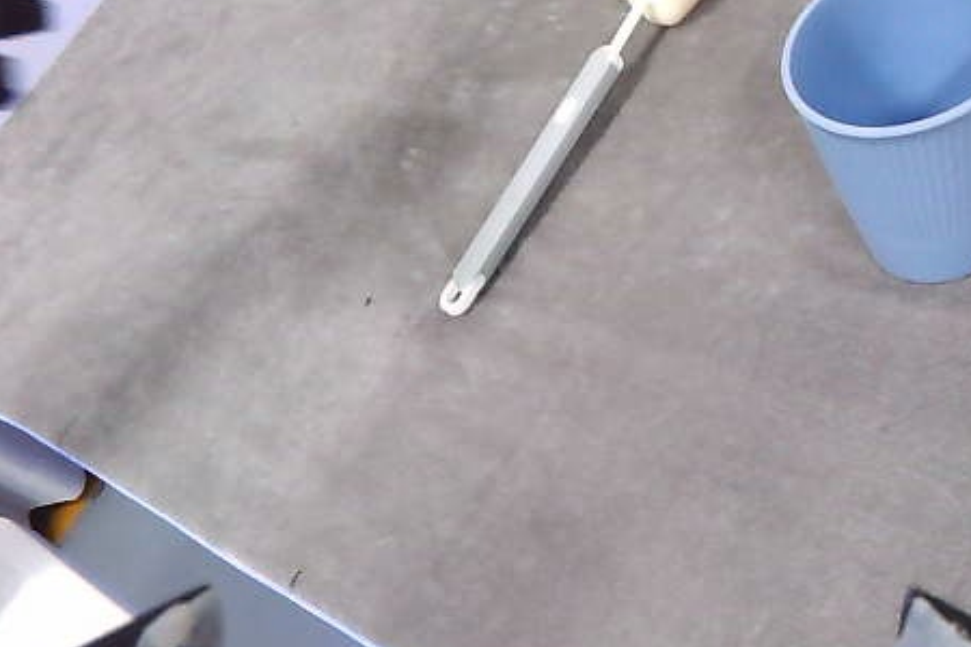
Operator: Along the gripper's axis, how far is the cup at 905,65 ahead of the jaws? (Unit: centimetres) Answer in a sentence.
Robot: Moving straight along its axis, the tool tip reaches the level of the cup at 905,65 after 25.8cm.
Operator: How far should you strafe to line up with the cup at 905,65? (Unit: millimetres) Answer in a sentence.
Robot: To be in line with the cup at 905,65, the fingertips should slide 122mm right.
